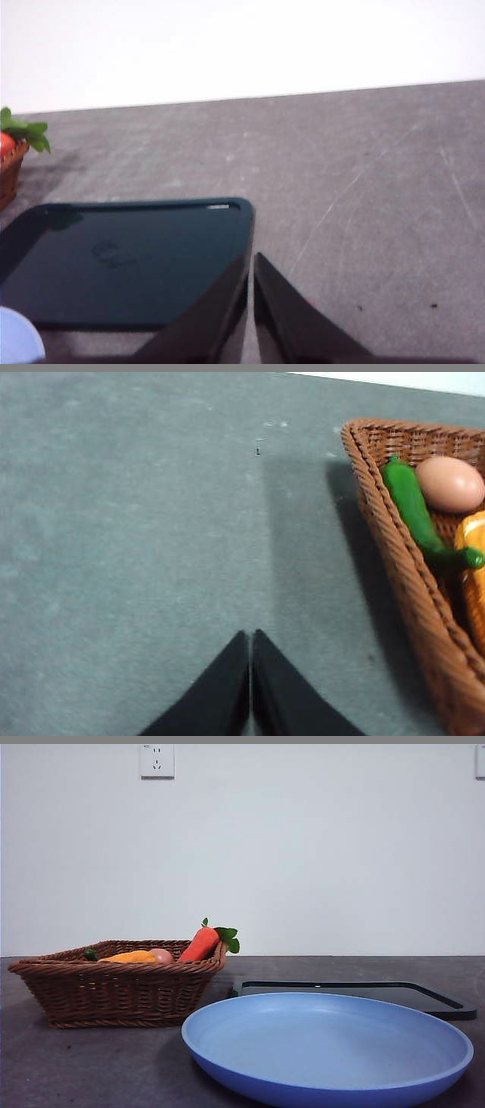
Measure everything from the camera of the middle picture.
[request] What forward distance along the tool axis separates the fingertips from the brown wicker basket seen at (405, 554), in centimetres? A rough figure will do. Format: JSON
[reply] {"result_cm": 12}
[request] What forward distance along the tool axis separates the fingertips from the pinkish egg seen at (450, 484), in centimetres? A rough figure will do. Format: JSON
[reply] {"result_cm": 26}
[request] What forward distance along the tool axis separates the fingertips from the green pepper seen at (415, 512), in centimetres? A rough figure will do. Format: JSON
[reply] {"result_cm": 22}
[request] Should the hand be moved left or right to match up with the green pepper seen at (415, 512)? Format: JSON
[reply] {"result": "right"}
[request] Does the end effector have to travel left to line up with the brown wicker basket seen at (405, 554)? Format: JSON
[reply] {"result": false}
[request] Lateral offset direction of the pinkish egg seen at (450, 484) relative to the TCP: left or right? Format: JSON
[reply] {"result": "right"}
